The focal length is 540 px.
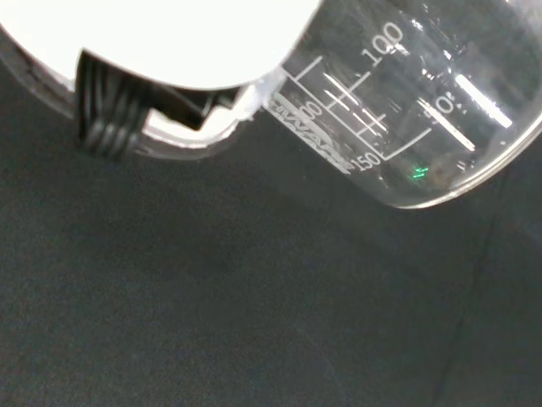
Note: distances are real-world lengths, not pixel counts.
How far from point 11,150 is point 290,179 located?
136mm

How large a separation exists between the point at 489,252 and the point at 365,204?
0.10 meters

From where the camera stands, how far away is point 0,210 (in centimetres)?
23.0

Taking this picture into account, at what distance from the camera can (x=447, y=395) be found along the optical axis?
0.34 meters

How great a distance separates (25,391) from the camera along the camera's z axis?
23.2 cm

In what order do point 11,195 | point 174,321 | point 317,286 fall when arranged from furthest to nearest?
point 317,286, point 174,321, point 11,195

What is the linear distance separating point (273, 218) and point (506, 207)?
17.5 centimetres

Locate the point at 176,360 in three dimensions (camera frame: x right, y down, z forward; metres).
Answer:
(-0.045, 0.076, 0.262)

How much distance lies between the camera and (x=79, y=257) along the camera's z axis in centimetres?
24.4

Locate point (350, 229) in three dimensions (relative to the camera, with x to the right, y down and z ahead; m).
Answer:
(0.046, 0.015, 0.309)

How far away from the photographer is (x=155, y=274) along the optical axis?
25.9cm

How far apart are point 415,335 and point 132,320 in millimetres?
171

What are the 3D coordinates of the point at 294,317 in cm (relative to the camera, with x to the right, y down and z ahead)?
(1.3, 6.2, 29.1)

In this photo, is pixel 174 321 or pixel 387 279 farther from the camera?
pixel 387 279

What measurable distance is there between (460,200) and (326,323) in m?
0.12

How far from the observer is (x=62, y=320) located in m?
0.24

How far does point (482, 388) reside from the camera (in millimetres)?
351

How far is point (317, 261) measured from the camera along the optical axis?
0.30m

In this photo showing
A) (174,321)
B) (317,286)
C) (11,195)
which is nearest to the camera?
(11,195)

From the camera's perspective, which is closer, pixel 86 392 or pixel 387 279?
pixel 86 392

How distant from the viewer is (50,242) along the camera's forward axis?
0.24 m

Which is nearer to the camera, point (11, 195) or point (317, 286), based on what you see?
point (11, 195)

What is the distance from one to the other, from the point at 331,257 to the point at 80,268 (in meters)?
0.13
